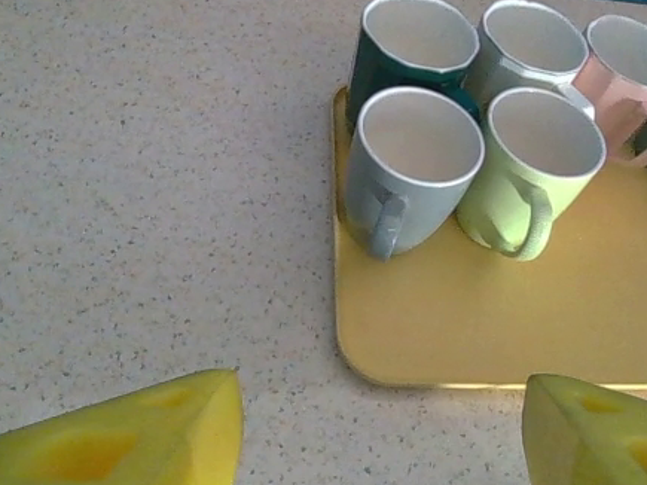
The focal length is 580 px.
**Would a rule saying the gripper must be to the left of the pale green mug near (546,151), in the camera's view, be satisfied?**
Yes

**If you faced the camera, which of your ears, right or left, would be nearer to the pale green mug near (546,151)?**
Left

